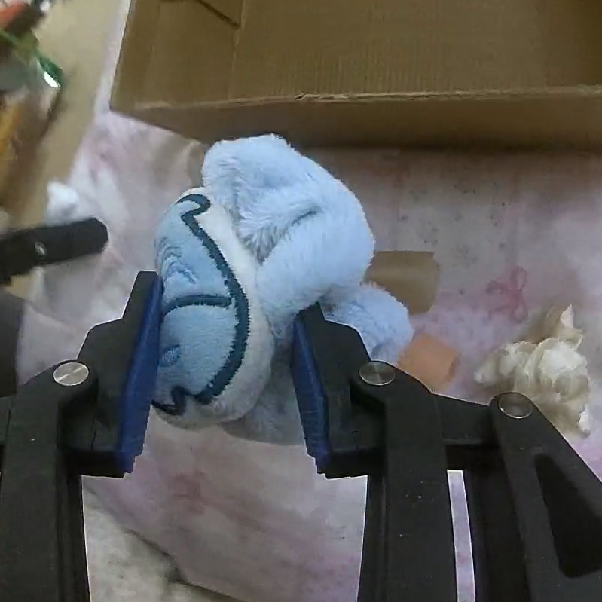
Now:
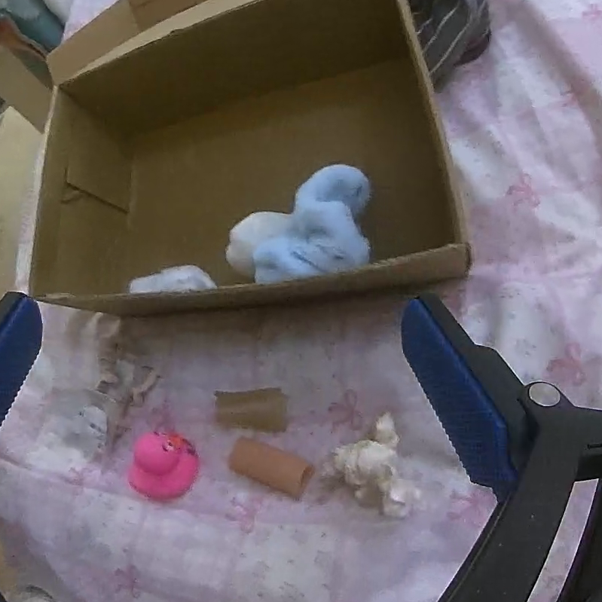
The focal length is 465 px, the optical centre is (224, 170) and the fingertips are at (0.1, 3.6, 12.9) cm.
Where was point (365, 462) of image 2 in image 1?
[550, 369]
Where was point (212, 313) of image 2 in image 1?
[342, 149]
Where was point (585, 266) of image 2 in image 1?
out of view
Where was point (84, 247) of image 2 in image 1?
[185, 55]
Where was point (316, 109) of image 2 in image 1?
out of view
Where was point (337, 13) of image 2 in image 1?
out of view
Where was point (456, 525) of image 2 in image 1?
out of view
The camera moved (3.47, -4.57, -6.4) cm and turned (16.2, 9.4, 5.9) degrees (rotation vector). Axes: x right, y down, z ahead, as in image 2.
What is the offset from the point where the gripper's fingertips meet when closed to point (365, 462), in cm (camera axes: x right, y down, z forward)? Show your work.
Match in image 1: (550, 369)
Lens distortion: too large to triangulate
Estimated depth ~ 18.1 cm
Right of the camera ~ 6.7 cm
Down from the camera ~ 13.8 cm
From the fingertips = (right, down, depth) - fingertips = (6.7, 13.8, 18.1) - (0.1, 3.6, 12.9) = (6.6, 10.2, 5.2) cm
Would closing now pinch that exact spot? no
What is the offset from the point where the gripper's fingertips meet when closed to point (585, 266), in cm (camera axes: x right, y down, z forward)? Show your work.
Match in image 1: out of view, so can't triangulate
Estimated depth ~ 20.6 cm
Right of the camera ~ 21.1 cm
Down from the camera ~ 5.6 cm
From the fingertips = (right, down, depth) - fingertips = (21.1, 5.6, 20.6) - (0.1, 3.6, 12.9) = (21.0, 2.0, 7.7) cm
Would closing now pinch that exact spot? no
